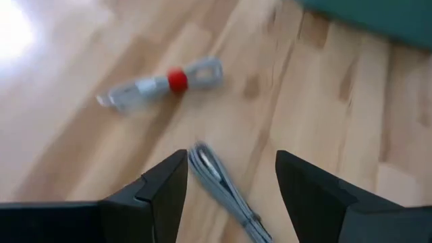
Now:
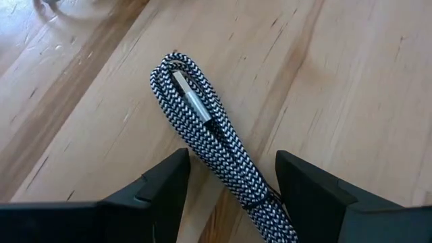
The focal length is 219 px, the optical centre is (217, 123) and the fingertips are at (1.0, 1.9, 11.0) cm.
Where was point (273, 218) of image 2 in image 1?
[258, 230]
